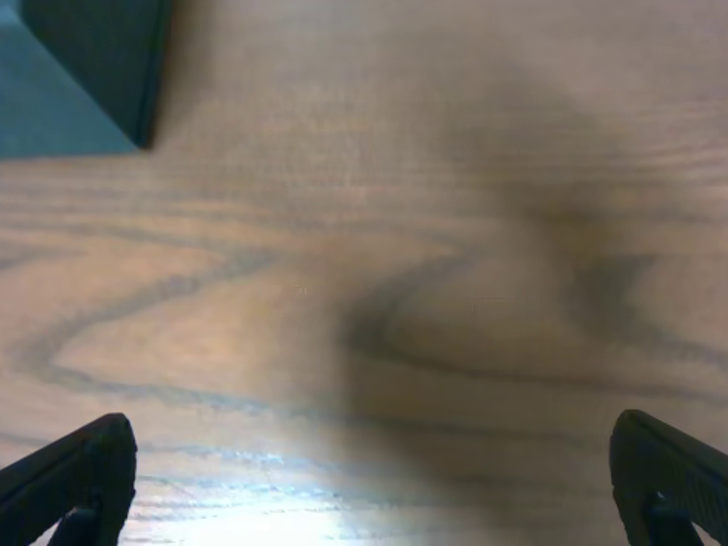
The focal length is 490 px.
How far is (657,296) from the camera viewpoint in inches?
7.70

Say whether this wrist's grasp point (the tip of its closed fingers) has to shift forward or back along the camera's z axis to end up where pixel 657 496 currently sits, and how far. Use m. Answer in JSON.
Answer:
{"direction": "back", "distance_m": 0.018}

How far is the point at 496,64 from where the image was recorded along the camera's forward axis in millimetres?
235

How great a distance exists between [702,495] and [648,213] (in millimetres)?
168

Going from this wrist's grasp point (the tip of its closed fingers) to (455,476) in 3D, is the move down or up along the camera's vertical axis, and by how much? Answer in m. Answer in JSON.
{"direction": "down", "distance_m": 0.040}

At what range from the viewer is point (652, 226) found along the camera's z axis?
20.5cm

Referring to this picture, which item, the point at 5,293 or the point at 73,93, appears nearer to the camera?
the point at 73,93

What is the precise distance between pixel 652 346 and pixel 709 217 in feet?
0.207

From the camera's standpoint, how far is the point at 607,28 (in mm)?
238

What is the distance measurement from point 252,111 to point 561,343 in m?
0.174

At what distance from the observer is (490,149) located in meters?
0.221

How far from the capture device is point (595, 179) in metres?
0.213

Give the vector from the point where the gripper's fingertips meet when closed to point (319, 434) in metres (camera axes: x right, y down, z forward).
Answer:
(-0.017, 0.027, 0.092)

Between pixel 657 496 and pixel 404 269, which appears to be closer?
pixel 657 496

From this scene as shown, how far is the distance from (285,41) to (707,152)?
0.204 metres

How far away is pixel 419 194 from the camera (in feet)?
0.709

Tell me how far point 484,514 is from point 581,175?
0.475 feet

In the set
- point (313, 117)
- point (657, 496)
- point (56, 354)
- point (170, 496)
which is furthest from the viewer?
point (313, 117)

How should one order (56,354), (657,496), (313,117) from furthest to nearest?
(313,117)
(56,354)
(657,496)

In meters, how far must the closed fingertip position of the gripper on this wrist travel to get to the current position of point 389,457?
0.095

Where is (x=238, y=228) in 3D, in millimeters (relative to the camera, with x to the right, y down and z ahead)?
(-55, -20, 217)

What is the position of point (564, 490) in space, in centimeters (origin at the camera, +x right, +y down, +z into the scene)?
(7.2, 7.8, 17.6)

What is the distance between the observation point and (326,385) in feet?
0.633

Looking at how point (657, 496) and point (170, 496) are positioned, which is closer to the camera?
point (657, 496)

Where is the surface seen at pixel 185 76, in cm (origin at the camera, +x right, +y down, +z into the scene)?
(-8.9, -9.8, 24.5)

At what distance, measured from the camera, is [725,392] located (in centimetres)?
18.3

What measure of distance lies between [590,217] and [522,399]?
3.27 inches
